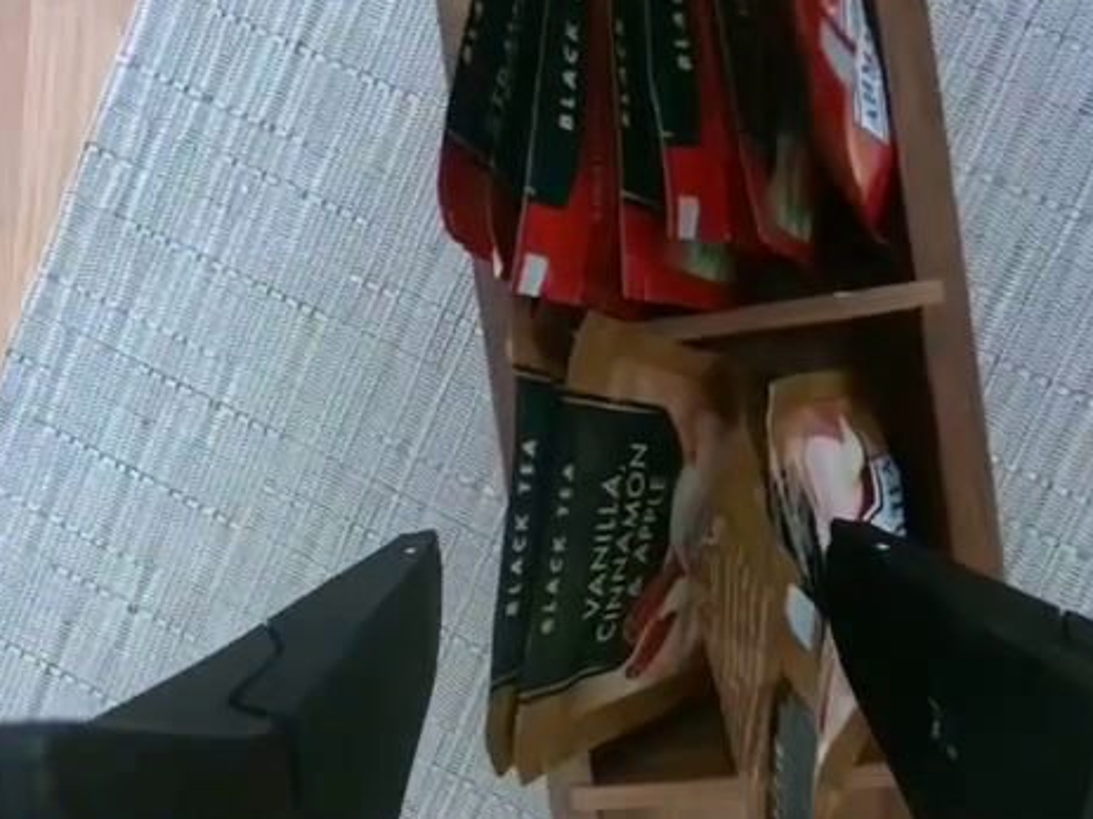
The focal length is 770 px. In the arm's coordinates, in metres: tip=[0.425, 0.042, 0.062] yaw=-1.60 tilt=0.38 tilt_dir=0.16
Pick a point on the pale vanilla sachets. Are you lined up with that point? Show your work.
Pale vanilla sachets: at (586, 558)
Where the gripper would land: (627, 545)
Offset right in the image ≈ -0.006 m
Offset up in the image ≈ -0.002 m
Image right, in the arm's axes = (cos(yaw), sin(yaw)) = (cos(-1.60), sin(-1.60)) = (-0.029, -1.000)
Image up, in the arm's axes = (-sin(yaw), cos(yaw)) = (1.000, -0.029)
Move = offset right * image right + offset up * image up = -0.006 * (-0.029, -1.000) + (-0.002) * (1.000, -0.029) = (-0.002, 0.006) m
New position = tip + move = (0.425, 0.042) + (-0.002, 0.006) = (0.423, 0.048) m
Length of the move = sqrt((-0.002)^2 + 0.006^2) = 0.006 m
Lined up (within 0.02 m)? 0.006 < 0.02, so yes
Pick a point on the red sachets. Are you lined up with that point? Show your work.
Red sachets: at (622, 145)
Where the gripper would land: (627, 545)
Offset right in the image ≈ -0.001 m
Offset up in the image ≈ 0.052 m
Image right, in the arm's axes = (cos(yaw), sin(yaw)) = (cos(-1.60), sin(-1.60)) = (-0.029, -1.000)
Image up, in the arm's axes = (-sin(yaw), cos(yaw)) = (1.000, -0.029)
Move = offset right * image right + offset up * image up = -0.001 * (-0.029, -1.000) + 0.052 * (1.000, -0.029) = (0.052, -0.001) m
New position = tip + move = (0.425, 0.042) + (0.052, -0.001) = (0.477, 0.041) m
Length of the move = sqrt(0.052^2 + (-0.001)^2) = 0.052 m
Lined up (within 0.02 m)? 0.052 >= 0.02, so no
